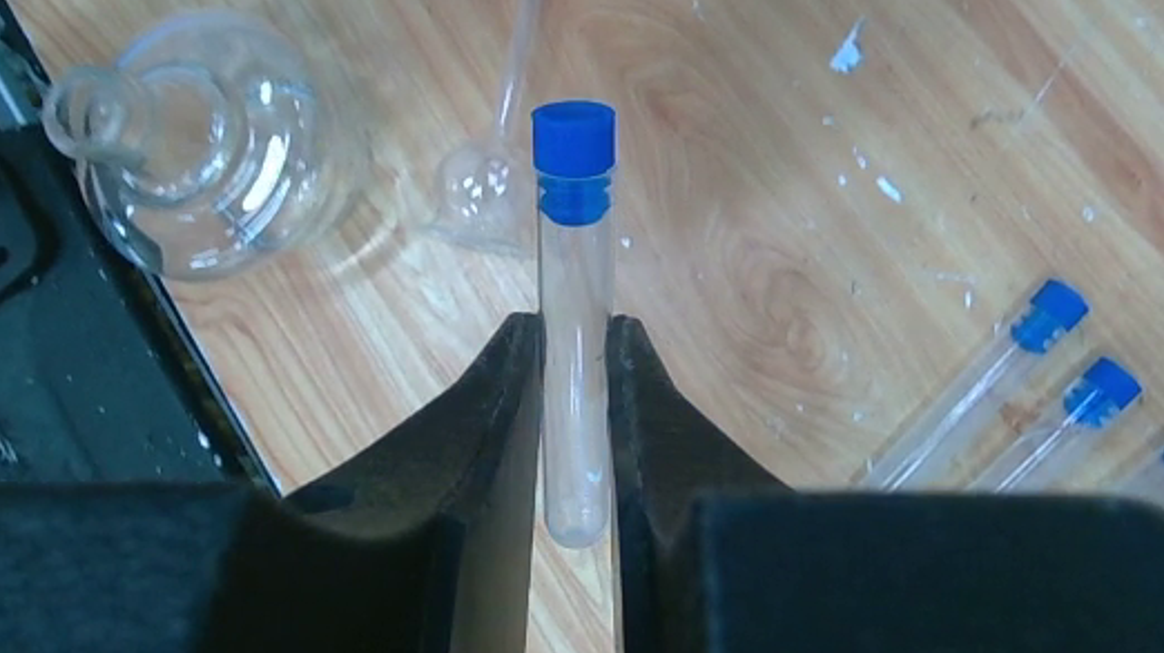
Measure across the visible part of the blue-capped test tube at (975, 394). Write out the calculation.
True span: about 1.4 cm
Endpoints: (957, 377), (996, 414)
Span in pixels = sqrt((996 - 957)^2 + (414 - 377)^2) = 54 px
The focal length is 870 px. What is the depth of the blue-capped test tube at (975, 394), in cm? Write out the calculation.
Depth = focal length * true span / span in pixels = 870 * 1.4 / 54 = 22.6 cm
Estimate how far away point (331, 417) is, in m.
0.28
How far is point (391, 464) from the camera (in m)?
0.08
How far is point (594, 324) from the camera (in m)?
0.14
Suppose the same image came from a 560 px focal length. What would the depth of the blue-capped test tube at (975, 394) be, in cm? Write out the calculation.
Depth = focal length * true span / span in pixels = 560 * 1.4 / 54 = 14.5 cm
